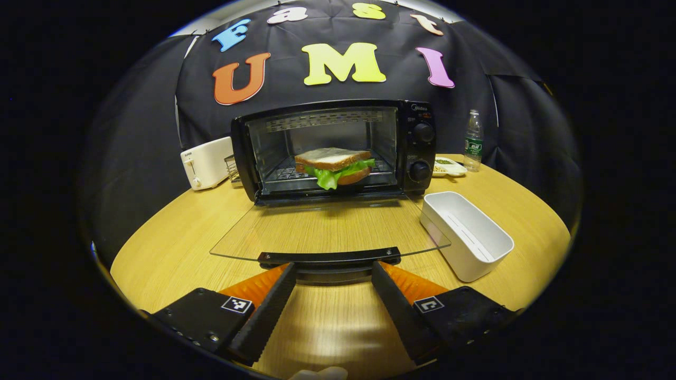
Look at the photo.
Compare the sandwich with the spot at pixel 229,86: which one is closer to the camera?
The sandwich

The spot at pixel 377,192 or the spot at pixel 410,105: which one is nearer the camera?
The spot at pixel 410,105

